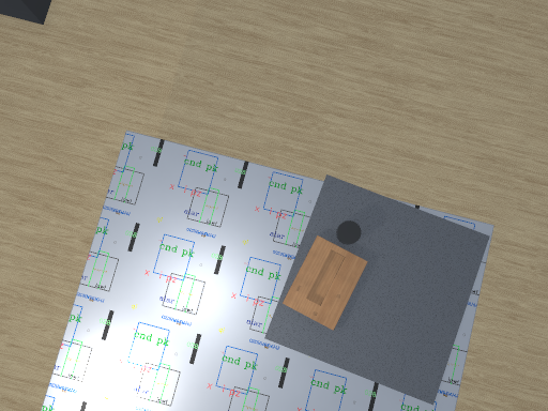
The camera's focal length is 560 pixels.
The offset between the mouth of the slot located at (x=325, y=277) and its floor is 1.3 cm.
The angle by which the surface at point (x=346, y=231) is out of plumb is 89 degrees.
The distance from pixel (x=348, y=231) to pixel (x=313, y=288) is 13.9 cm.
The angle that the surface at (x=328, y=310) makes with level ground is 0 degrees.
